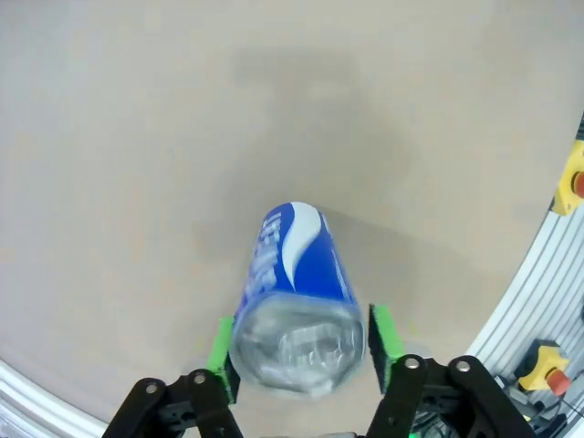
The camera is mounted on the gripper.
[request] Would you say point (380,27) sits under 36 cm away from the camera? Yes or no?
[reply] Yes.
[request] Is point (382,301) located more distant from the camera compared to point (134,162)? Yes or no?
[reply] Yes.
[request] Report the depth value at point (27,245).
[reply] Roughly 23.4 cm.
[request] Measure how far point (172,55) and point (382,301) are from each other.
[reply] Roughly 24.8 cm.
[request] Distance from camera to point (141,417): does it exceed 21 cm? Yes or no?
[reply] No.
